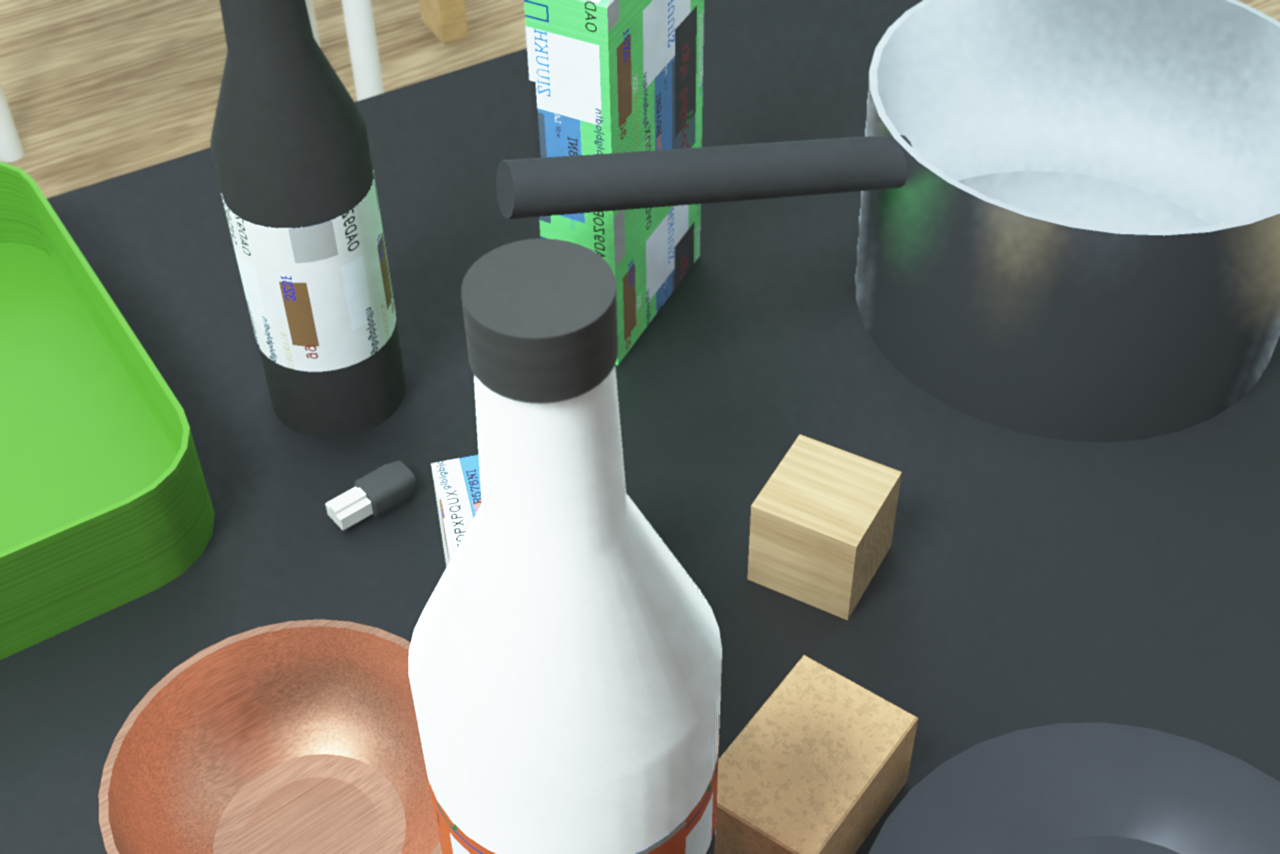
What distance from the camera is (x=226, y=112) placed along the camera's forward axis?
61.5 cm

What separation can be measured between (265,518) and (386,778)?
14.5 cm

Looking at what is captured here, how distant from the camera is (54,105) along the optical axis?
2.09 metres

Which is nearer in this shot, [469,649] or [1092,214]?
[469,649]

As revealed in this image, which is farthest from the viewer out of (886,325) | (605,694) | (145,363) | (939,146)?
(939,146)

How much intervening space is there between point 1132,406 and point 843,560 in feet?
0.53

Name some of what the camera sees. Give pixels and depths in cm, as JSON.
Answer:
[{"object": "plug", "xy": [373, 494], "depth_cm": 67.3}, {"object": "bottle", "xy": [562, 599], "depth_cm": 35.5}]

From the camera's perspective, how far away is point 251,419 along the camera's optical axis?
724 mm

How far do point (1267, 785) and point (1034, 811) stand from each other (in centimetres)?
8.1

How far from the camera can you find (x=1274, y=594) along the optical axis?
646 mm

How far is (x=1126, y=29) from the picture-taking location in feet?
2.55

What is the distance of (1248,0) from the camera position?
2.23 metres

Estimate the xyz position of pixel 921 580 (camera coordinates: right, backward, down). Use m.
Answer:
(0.112, -0.654, 0.061)

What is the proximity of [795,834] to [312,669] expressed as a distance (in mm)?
185

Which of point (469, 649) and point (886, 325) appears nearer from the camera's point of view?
point (469, 649)

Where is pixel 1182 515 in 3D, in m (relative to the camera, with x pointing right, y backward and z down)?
(0.223, -0.677, 0.036)

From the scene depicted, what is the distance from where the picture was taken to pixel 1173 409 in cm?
69.8

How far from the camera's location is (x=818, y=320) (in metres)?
0.77
